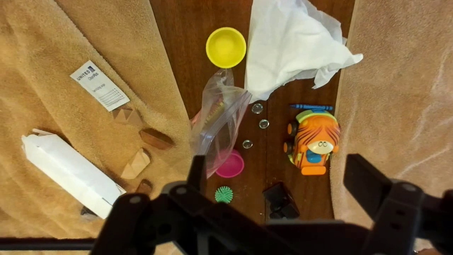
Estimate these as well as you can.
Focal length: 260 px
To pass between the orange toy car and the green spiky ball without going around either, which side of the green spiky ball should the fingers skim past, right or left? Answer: right
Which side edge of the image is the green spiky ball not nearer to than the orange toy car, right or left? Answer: right
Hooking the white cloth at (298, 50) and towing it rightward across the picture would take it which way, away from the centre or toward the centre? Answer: away from the centre
